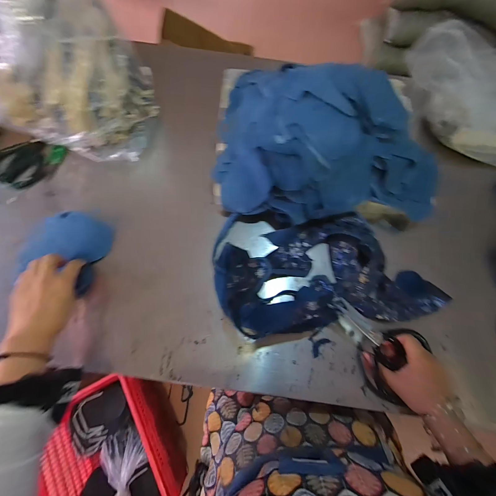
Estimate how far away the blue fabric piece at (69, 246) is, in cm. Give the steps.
Endpoints: (21, 252), (93, 281)
Actual size ≈ 14.4 cm
Apparent size = √((93 − 21)² + (281 − 252)²) = 78 px
Focal length ≈ 240 px
Depth = focal length × actual size ÷ apparent size = 240 × 14.4 ÷ 78 = 44.3 cm
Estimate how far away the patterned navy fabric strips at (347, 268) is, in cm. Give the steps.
Endpoints: (224, 314), (440, 288)
Actual size ≈ 38.9 cm
Apparent size = √((440 − 224)² + (314 − 288)²) = 218 px
Depth = focal length × actual size ÷ apparent size = 240 × 38.9 ÷ 218 = 42.8 cm
